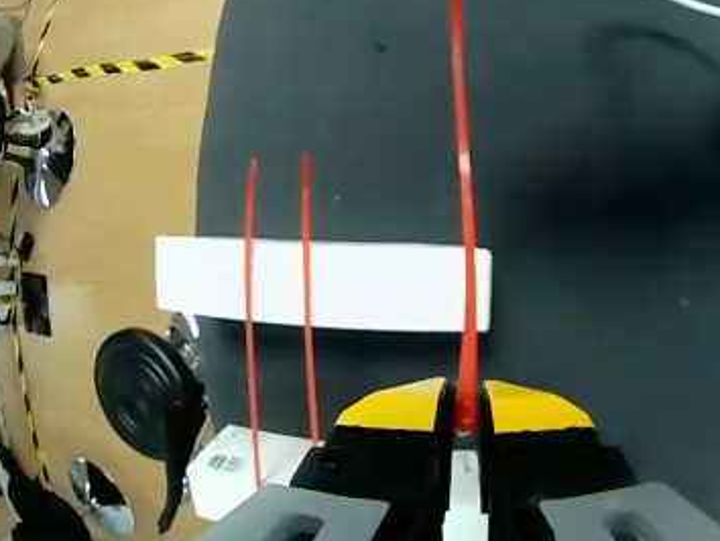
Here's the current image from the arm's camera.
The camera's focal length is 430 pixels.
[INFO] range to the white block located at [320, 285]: 32.7 cm
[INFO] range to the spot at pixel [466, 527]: 32.7 cm
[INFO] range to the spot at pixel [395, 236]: 42.5 cm
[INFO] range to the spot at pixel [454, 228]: 41.6 cm
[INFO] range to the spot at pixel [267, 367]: 45.3 cm
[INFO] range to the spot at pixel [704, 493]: 40.0 cm
